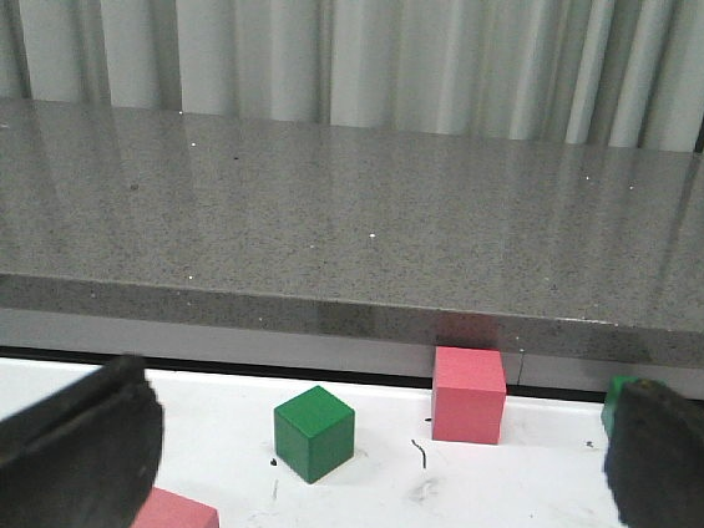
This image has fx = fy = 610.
In the real world, how wide is the large pink cube at 469,385? Tell me briefly.
Answer: The breadth of the large pink cube at 469,385 is about 0.061 m.
